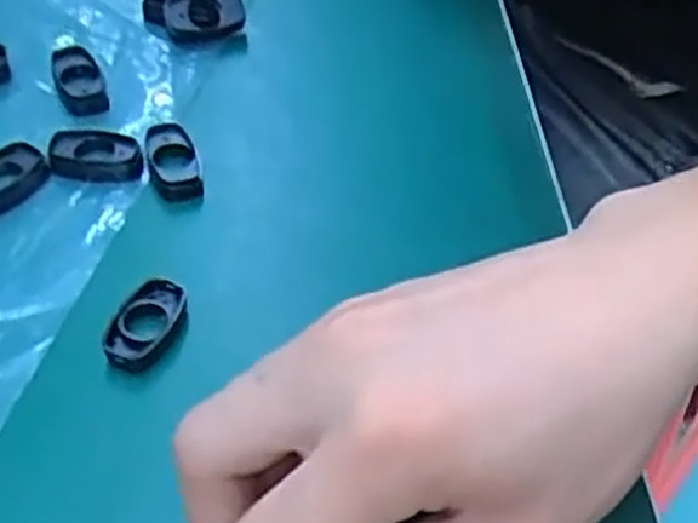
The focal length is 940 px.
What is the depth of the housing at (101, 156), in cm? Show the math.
Edges: (47, 156), (143, 156)
Actual size ≈ 3.4 cm
Size in the image = 143 − 47 = 96 px
Depth = focal length × actual size / size in the image = 940 × 3.4 / 96 = 33.3 cm
